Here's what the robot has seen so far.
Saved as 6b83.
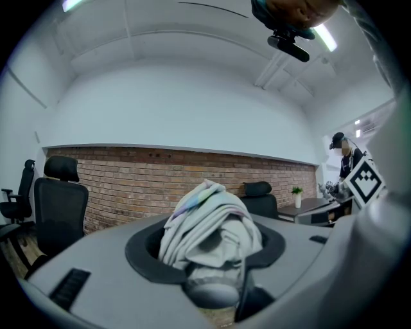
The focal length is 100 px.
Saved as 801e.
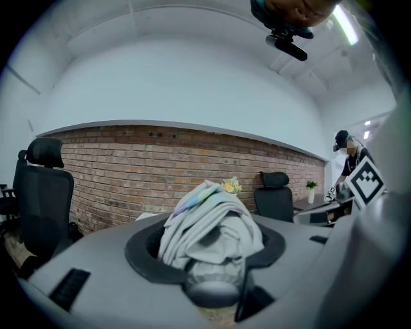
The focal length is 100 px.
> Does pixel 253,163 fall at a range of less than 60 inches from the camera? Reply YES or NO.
YES.
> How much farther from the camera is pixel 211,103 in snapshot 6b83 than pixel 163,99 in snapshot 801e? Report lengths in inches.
16.5 inches.
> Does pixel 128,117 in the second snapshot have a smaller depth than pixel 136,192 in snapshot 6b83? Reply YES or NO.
YES.
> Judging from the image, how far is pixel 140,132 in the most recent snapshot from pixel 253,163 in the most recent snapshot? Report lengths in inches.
42.1 inches.
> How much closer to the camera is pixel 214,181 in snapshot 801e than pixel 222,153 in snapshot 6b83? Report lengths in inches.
11.6 inches.
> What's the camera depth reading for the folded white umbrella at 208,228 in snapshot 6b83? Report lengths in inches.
2.7 inches.
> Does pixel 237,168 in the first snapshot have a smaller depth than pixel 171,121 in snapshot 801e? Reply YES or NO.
NO.
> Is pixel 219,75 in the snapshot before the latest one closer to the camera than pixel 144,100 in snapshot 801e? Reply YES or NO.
NO.
